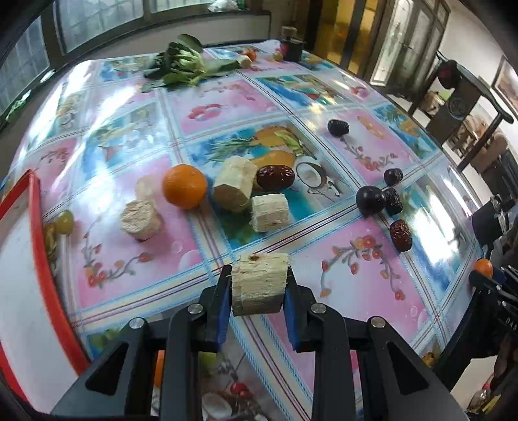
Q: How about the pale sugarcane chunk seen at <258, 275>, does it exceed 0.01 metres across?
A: yes
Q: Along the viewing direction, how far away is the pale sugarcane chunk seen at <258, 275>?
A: 0.098 metres
